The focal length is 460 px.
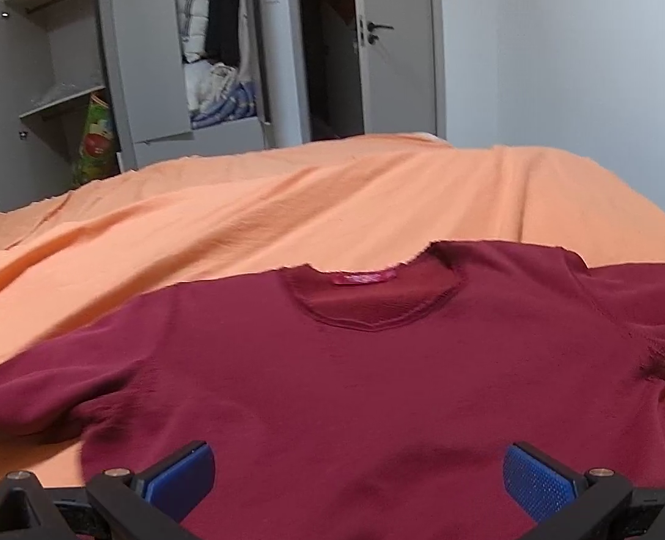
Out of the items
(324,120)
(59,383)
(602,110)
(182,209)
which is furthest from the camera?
(324,120)

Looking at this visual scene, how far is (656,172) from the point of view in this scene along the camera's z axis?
5.079 feet

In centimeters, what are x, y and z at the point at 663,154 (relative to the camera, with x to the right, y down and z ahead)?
(134.1, -53.7, 148.0)

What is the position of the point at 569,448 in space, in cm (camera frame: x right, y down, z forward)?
(13.9, 10.1, 22.5)

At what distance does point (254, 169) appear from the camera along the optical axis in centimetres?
137.1

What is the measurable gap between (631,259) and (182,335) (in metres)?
0.44

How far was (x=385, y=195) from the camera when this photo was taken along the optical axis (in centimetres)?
62.5

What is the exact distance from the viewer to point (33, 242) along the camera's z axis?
597 millimetres

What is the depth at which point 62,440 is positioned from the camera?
26.7cm

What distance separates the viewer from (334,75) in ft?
13.07

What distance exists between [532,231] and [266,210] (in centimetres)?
31.8

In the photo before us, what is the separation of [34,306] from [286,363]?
0.34 metres

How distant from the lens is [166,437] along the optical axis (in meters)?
0.26

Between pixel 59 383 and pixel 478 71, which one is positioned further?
pixel 478 71

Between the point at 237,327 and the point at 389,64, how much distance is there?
2.31 metres

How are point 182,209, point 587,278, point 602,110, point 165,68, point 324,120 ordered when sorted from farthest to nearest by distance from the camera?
point 324,120, point 165,68, point 602,110, point 182,209, point 587,278

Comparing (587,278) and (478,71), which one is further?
(478,71)

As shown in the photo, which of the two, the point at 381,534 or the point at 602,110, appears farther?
the point at 602,110

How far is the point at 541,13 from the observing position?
209.0 cm

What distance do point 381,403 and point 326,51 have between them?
173.23 inches

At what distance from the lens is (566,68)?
202.1 cm

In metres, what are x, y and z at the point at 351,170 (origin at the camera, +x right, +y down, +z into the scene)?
(0.027, -0.150, 0.678)

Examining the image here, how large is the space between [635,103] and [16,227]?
8.212 ft
